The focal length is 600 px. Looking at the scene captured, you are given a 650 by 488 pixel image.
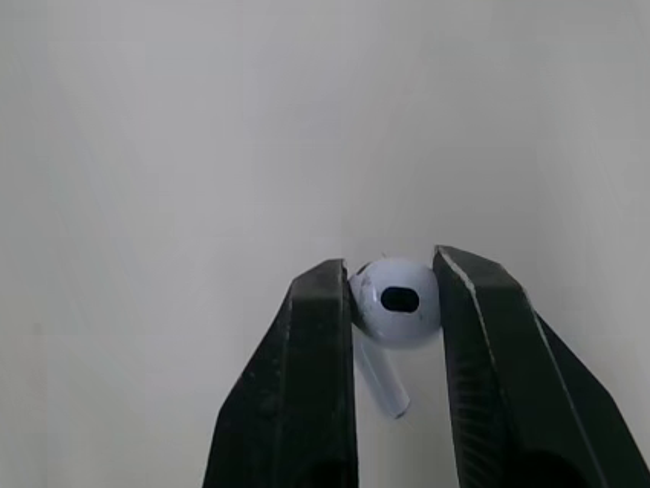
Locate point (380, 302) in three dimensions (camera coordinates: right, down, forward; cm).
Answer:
(0.9, 0.9, 9.4)

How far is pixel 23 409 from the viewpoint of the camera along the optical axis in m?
0.170

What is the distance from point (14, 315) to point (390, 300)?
121 millimetres

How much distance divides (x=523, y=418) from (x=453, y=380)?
0.92 inches

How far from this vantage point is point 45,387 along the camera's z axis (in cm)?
16.9

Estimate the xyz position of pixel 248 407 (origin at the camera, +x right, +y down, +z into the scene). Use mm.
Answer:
(-9, 18, 68)

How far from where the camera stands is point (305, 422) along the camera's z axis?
0.064 meters

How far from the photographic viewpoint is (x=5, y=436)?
17.1 cm

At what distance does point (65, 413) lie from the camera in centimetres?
17.0

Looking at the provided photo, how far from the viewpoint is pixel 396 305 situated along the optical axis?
0.095 m

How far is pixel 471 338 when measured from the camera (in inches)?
3.00

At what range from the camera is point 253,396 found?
0.227ft

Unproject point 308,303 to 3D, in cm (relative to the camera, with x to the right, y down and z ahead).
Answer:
(-0.2, 0.8, 8.0)

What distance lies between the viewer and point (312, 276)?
0.298 ft

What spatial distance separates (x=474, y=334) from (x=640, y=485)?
0.024m
